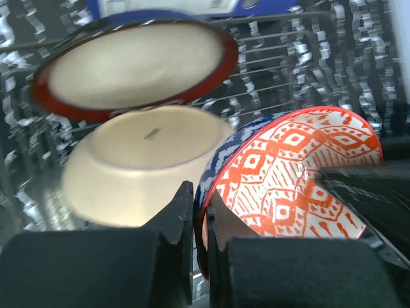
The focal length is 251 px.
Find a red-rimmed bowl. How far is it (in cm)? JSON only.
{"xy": [134, 63], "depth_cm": 21.8}
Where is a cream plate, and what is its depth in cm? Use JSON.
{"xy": [141, 161], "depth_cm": 21.4}
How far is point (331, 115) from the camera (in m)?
0.129
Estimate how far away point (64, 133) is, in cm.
32.3
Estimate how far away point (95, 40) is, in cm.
17.5
